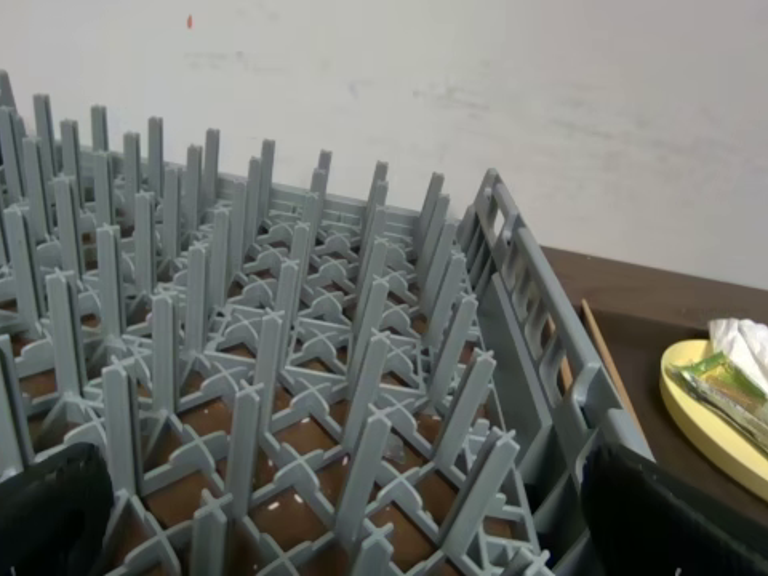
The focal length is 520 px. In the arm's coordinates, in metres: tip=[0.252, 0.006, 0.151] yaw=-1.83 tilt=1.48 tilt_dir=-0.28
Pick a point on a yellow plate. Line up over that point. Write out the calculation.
Yellow plate: pixel (714, 437)
Spot straight below the gripper: below the picture
Error right in the picture ≈ 0.286 m
Error up in the picture ≈ 0.181 m
Picture right, in the arm's axes = (cos(yaw), sin(yaw)) = (cos(-1.83), sin(-1.83)) = (-0.256, -0.967)
Picture up, in the arm's axes = (-sin(yaw), cos(yaw)) = (0.967, -0.256)
Move = error right * picture right + error up * picture up = 0.286 * (-0.256, -0.967) + 0.181 * (0.967, -0.256) = (0.102, -0.323) m
Goal = tip + move = (0.252, 0.006) + (0.102, -0.323) = (0.354, -0.317) m
Length of the move = sqrt(0.102^2 + (-0.323)^2) = 0.339 m
Lined up before moving (within 0.02 m)? 0.339 >= 0.02, so no
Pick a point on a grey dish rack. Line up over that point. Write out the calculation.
Grey dish rack: pixel (228, 298)
Spot straight below the gripper: below the picture
Error right in the picture ≈ -0.057 m
Error up in the picture ≈ 0.264 m
Picture right, in the arm's axes = (cos(yaw), sin(yaw)) = (cos(-1.83), sin(-1.83)) = (-0.256, -0.967)
Picture up, in the arm's axes = (-sin(yaw), cos(yaw)) = (0.967, -0.256)
Move = error right * picture right + error up * picture up = -0.057 * (-0.256, -0.967) + 0.264 * (0.967, -0.256) = (0.270, -0.012) m
Goal = tip + move = (0.252, 0.006) + (0.270, -0.012) = (0.522, -0.006) m
Length of the move = sqrt(0.270^2 + (-0.012)^2) = 0.270 m
Lined up before moving (within 0.02 m)? 0.270 >= 0.02, so no
